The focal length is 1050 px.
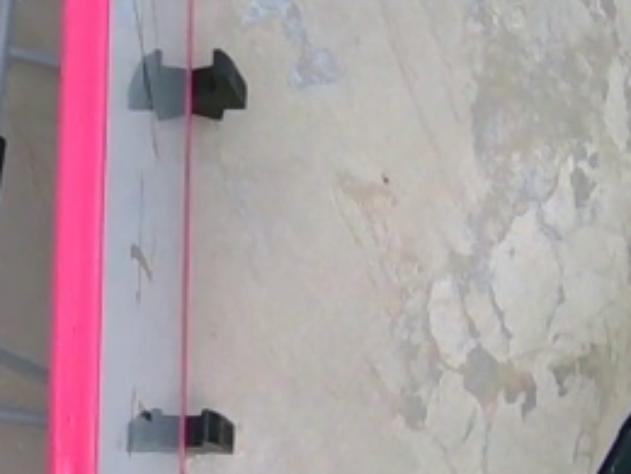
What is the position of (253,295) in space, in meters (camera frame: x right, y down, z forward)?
(-0.029, 0.026, 0.468)

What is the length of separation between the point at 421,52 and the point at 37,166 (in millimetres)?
217

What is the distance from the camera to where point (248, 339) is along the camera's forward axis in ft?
1.51

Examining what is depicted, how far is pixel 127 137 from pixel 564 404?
436mm

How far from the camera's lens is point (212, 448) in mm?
430

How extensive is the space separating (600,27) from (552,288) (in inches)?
6.19

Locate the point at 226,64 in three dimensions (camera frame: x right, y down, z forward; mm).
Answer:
(-41, -74, 469)

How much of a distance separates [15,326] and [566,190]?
31.4 cm

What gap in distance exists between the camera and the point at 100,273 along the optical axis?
0.12 meters

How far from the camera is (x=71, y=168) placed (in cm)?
12.6

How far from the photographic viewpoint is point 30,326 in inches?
16.04

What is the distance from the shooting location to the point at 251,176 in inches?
18.97

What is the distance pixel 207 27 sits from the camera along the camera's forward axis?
0.49 m

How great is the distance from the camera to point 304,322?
0.48 m

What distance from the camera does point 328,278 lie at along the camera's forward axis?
19.37 inches

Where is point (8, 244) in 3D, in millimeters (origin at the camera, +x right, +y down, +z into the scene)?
(-124, 2, 411)

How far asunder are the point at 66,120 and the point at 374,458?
1.238ft
